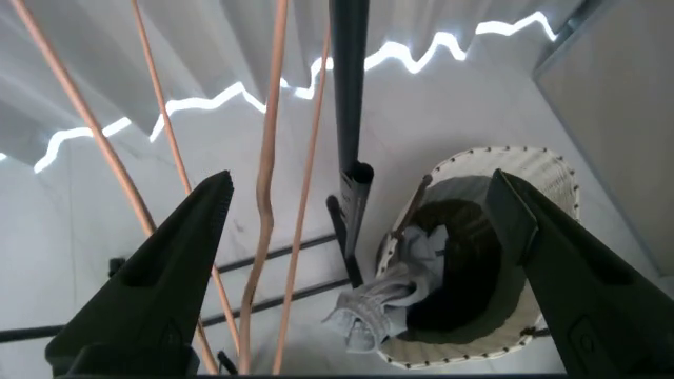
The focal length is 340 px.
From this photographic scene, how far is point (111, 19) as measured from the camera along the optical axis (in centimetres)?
83.6

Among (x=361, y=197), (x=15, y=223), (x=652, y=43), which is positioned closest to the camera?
(x=361, y=197)

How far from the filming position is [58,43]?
2.705 feet

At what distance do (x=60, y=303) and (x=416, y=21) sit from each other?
4.776 feet

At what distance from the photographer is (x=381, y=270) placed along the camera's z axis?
2.077 ft

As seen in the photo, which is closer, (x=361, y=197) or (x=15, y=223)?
(x=361, y=197)

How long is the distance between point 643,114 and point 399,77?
727mm

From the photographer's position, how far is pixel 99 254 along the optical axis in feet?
3.601

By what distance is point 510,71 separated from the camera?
1.242 m

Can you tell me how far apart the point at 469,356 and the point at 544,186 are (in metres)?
0.404

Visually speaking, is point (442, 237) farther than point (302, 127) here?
No

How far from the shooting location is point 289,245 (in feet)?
3.527

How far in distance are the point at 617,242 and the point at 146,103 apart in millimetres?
1601

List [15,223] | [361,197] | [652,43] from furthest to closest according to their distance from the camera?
[15,223]
[652,43]
[361,197]

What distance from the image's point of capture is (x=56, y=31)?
2.638 feet

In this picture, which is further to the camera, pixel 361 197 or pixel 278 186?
pixel 278 186

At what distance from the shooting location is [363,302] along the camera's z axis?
1.843 ft

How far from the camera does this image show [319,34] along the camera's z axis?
3.481ft

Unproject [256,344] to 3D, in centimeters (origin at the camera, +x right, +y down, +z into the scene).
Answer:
(-22.7, 45.9, 100.0)

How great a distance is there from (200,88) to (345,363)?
993 mm

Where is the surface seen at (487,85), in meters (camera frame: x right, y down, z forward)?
(0.559, -0.377, 1.226)

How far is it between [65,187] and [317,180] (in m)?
0.881

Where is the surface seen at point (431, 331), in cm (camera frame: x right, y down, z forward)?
(23.9, 34.6, 82.6)
